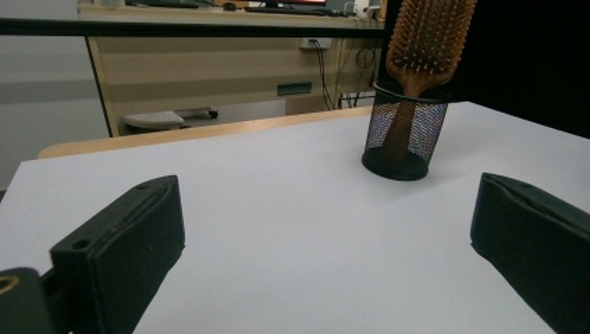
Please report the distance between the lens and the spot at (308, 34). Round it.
About 4 ft.

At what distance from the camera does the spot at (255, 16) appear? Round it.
Roughly 4 ft from the viewpoint.

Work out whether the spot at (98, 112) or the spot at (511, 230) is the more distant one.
the spot at (98, 112)

